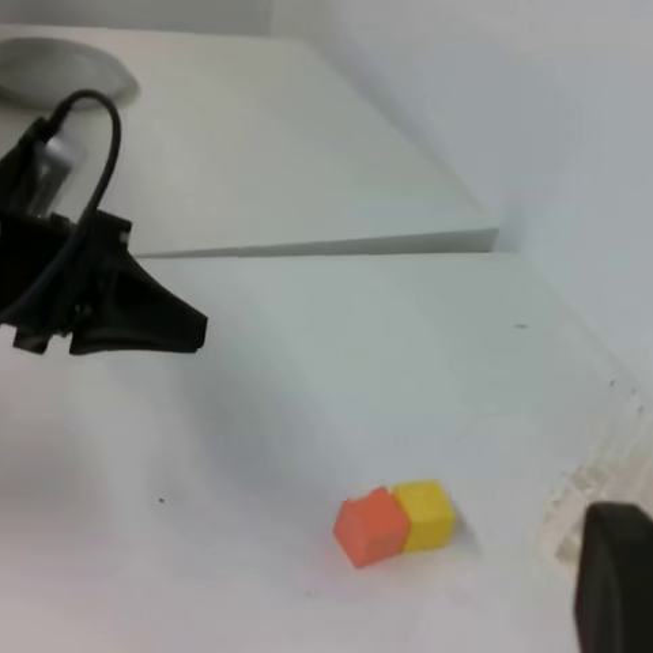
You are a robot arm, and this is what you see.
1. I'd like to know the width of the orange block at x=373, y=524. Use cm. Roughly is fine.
5 cm
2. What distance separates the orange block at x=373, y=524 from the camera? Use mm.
567 mm
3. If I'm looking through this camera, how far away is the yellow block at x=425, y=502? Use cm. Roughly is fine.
59 cm
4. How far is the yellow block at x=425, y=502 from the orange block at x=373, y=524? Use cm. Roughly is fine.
5 cm
